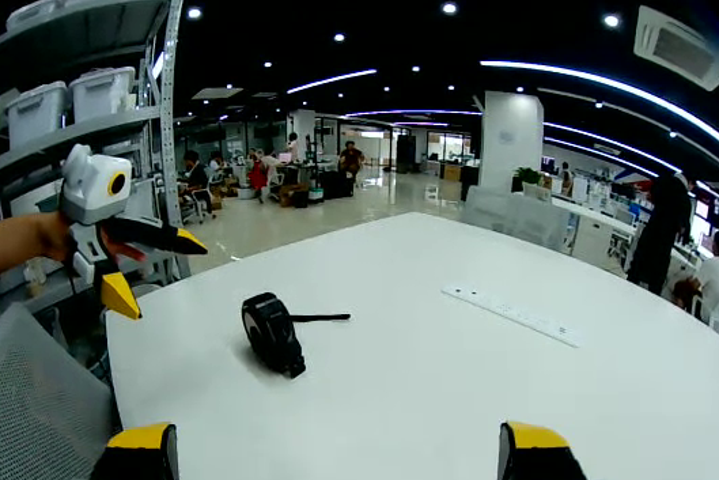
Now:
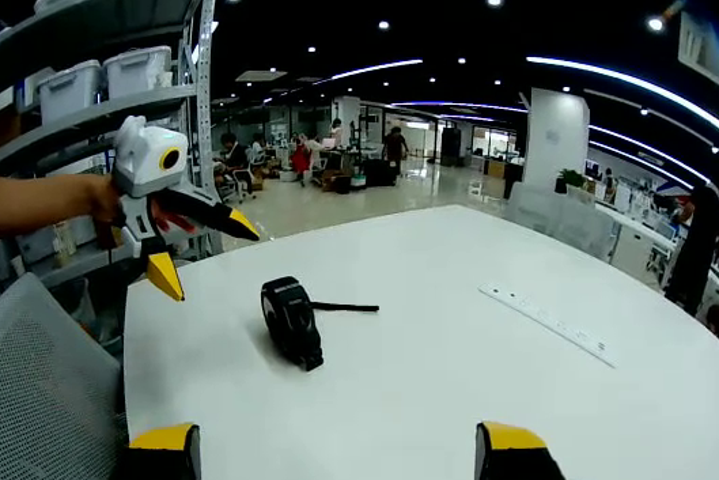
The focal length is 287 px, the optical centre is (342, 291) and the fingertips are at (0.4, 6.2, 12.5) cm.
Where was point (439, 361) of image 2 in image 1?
[413, 360]
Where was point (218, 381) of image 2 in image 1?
[207, 396]
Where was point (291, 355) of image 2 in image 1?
[275, 366]
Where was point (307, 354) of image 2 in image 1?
[291, 363]
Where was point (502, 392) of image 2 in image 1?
[478, 387]
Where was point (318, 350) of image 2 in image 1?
[301, 358]
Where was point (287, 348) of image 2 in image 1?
[270, 360]
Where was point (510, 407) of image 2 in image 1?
[486, 398]
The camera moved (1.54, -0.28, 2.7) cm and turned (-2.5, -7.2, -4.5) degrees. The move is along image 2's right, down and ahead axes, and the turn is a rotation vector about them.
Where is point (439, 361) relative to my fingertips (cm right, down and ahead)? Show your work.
Match in image 1: (413, 360)
Lens distortion: small
Corrected for the turn = (413, 360) rotated by (2.5, 7.2, 4.5) degrees = (446, 356)
Parallax in x = 446 - 439 = 7 px, too small to triangulate
Depth by eye ≈ 34.5 cm
Right of the camera ≈ 12.5 cm
Down from the camera ≈ 8.8 cm
Offset = (right, down, depth) - fingertips = (12.5, 8.8, 34.5) - (0.4, 6.2, 12.5) = (12.1, 2.6, 22.0) cm
Would the fingertips close on that exact spot? no
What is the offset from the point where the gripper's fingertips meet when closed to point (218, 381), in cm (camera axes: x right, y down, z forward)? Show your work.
Match in image 1: (207, 396)
Lens distortion: too large to triangulate
Depth by eye ≈ 30.9 cm
Right of the camera ≈ -14.8 cm
Down from the camera ≈ 10.7 cm
Offset = (right, down, depth) - fingertips = (-14.8, 10.7, 30.9) - (0.4, 6.2, 12.5) = (-15.2, 4.5, 18.4) cm
Would the fingertips close on that exact spot? no
